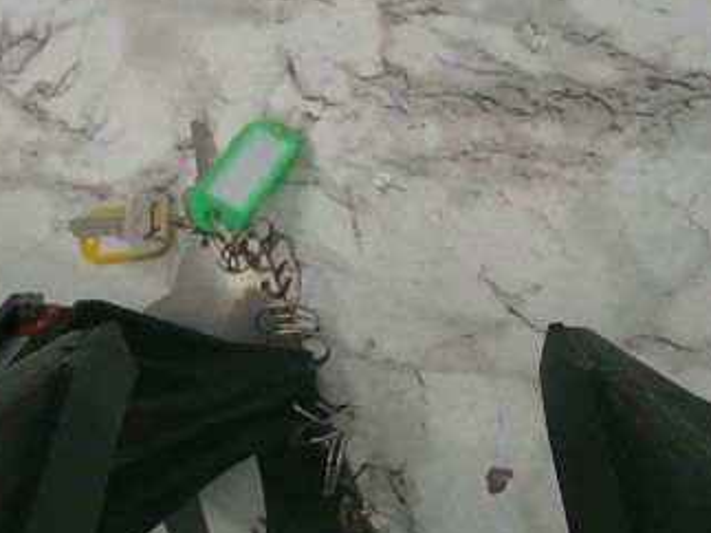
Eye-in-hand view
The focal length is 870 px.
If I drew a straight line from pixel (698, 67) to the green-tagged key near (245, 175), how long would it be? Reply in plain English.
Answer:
Best guess: 15.1 cm.
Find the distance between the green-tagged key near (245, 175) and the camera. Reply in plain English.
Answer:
I'd estimate 30.1 cm.
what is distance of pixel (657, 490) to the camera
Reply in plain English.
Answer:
It's roughly 9.4 cm from the lens.
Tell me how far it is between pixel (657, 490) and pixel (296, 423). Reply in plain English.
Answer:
I'd say 21.5 cm.
